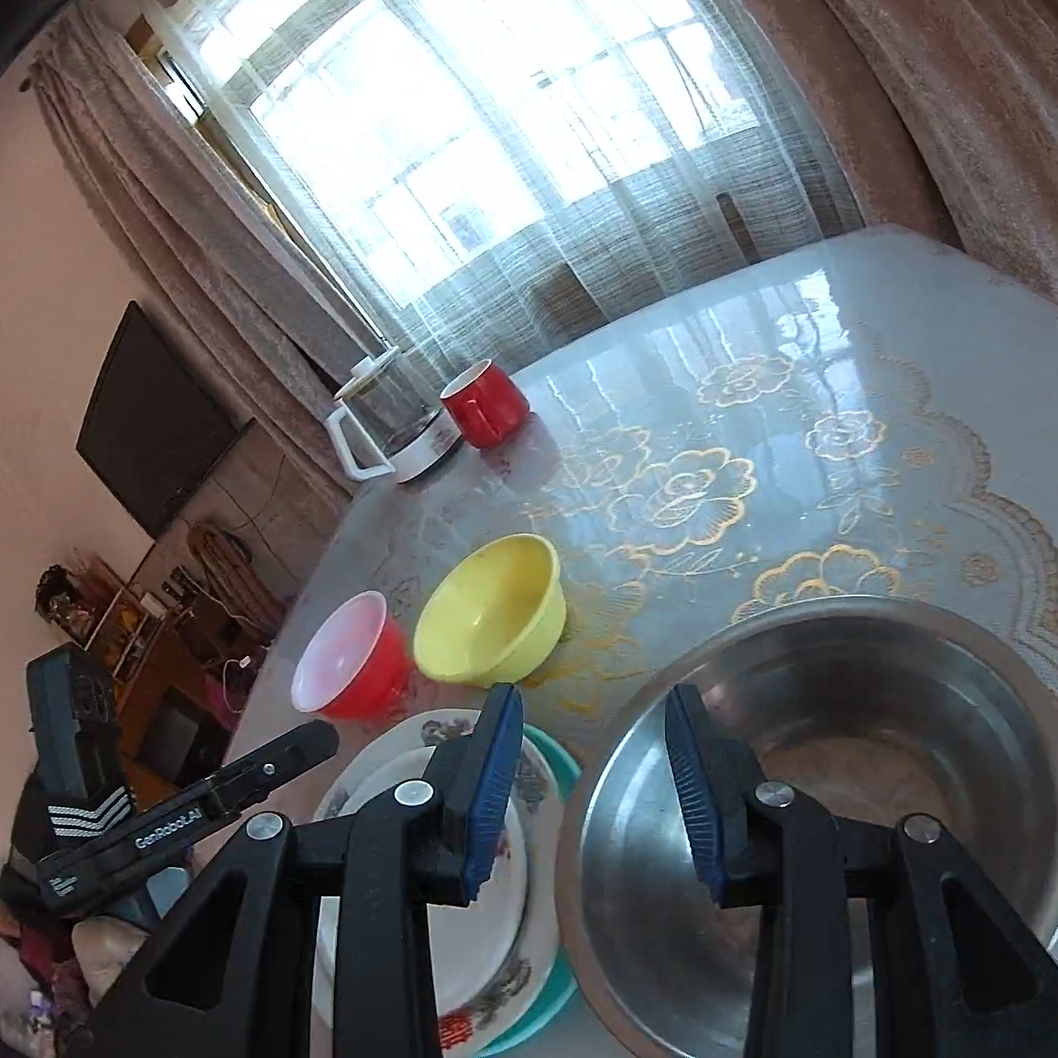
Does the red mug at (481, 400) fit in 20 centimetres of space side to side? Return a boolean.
True
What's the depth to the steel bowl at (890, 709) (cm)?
Around 16.6 centimetres.
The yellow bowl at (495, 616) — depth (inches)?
It's about 14.3 inches away.
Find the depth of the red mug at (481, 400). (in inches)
It's about 22.1 inches away.
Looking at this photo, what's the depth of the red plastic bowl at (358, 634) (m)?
The red plastic bowl at (358, 634) sits about 0.404 metres away.
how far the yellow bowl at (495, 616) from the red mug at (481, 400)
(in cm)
Close to 30.6 centimetres.
